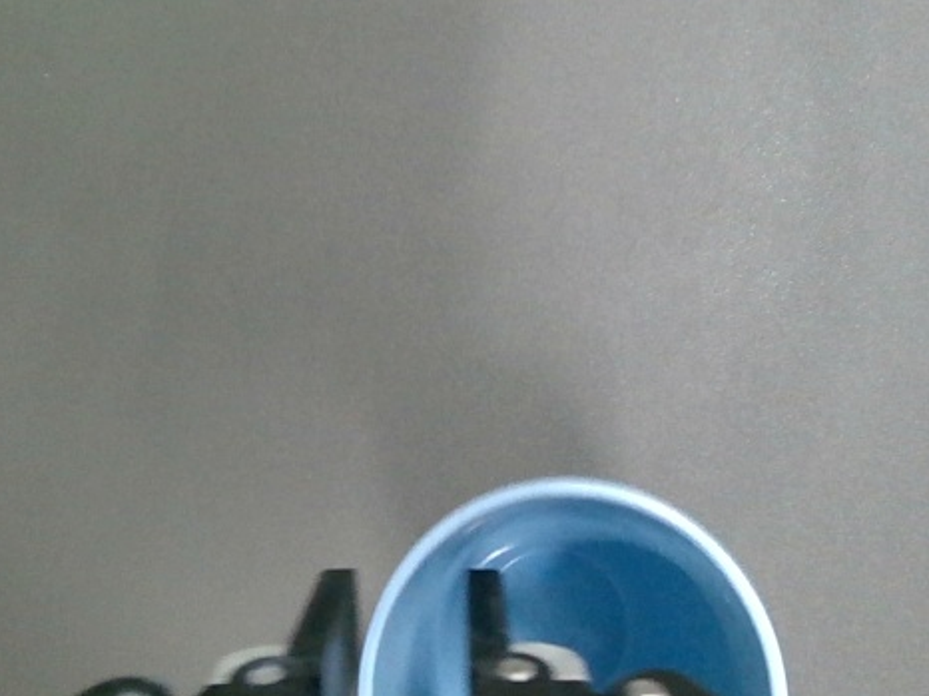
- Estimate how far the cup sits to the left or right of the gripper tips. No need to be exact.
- 5 centimetres right
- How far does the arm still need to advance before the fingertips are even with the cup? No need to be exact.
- roughly 6 centimetres
